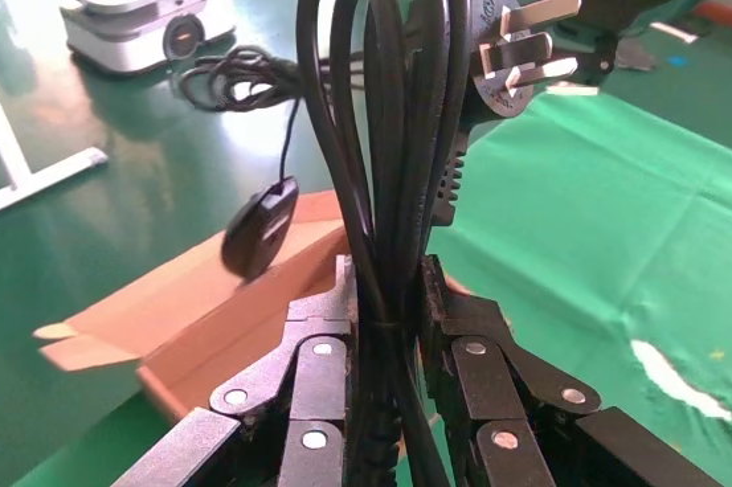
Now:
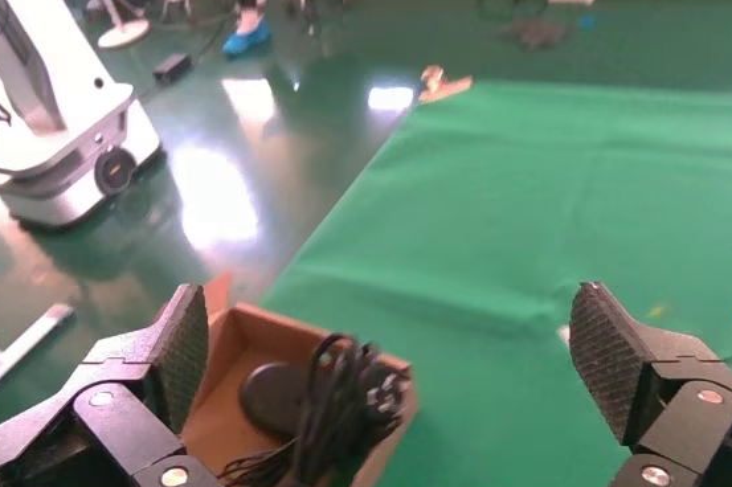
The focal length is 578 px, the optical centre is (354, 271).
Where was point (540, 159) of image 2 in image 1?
[647, 187]
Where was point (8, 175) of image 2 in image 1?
[80, 3]
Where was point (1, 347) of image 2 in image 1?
[32, 169]
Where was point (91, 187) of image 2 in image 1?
[157, 45]
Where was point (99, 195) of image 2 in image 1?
[161, 56]
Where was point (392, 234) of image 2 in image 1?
[499, 206]
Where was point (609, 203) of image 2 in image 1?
[698, 248]
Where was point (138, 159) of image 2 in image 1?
[208, 34]
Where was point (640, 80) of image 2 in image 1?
[708, 136]
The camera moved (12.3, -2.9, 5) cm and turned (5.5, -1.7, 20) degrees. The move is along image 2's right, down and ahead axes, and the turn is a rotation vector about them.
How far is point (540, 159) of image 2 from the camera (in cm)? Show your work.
Match in image 1: (647, 187)
Lens distortion: small
With the camera's turn undone = (647, 187) rotated by (-5.5, 1.7, -20) degrees = (626, 144)
Shift in x = 626 − 540 = 86 px
Pixels from centre = 626 − 354 = 272 px
Depth = (focal length × move right − pixels from centre × move ahead) / shift = (578 × 12.3 − 272 × 5) / 86 = (7109.4 − 1360) / 86 = 5749.4 / 86 = 66.9 cm
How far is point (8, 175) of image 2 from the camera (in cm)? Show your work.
Match in image 1: (80, 3)
Lens distortion: small
With the camera's turn undone = (80, 3) rotated by (-5.5, 1.7, -20) degrees = (46, 170)
Shift in x = 46 − 8 = 38 px
Pixels from centre = 46 − 354 = -308 px
Depth = (focal length × move right − pixels from centre × move ahead) / shift = (578 × 12.3 − (-308) × 5) / 38 = (7109.4 − (-1540)) / 38 = 8649.4 / 38 = 227.6 cm
